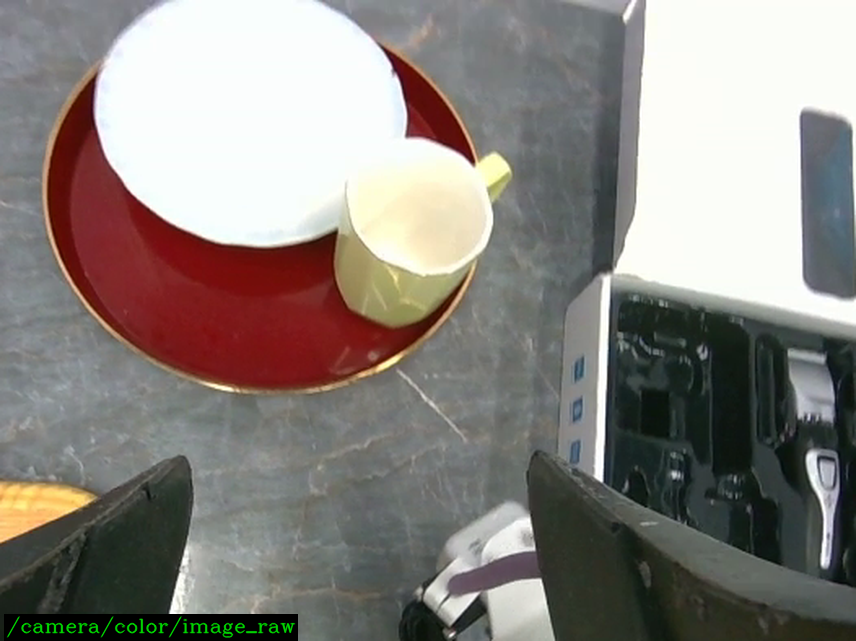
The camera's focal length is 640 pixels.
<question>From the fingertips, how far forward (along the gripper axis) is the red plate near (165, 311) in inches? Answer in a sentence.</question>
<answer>The red plate near (165, 311) is 9.2 inches ahead.</answer>
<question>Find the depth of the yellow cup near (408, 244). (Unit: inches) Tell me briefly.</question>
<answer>Approximately 16.0 inches.</answer>
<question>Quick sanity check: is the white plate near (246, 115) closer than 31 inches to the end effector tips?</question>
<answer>Yes.</answer>
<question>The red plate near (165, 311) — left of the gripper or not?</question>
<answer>Yes.</answer>
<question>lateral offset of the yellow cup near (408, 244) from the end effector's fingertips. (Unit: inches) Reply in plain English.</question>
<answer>Roughly 1.1 inches to the right for the yellow cup near (408, 244).</answer>
